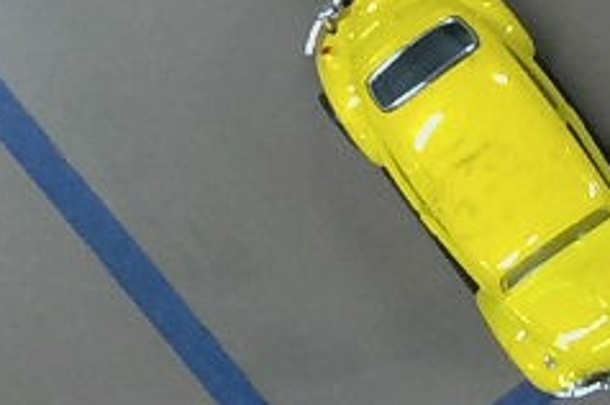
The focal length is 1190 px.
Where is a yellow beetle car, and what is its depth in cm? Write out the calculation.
Pixel: (585, 280)
Edges: (427, 224), (575, 114)
Apparent size = sqrt((575 - 427)**2 + (224 - 114)**2) = 184 px
True size ~ 4.2 cm
Depth = focal length * true size / apparent size = 1190 * 4.2 / 184 = 27.2 cm
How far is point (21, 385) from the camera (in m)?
0.303
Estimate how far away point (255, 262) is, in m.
0.298
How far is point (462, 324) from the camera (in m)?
0.299
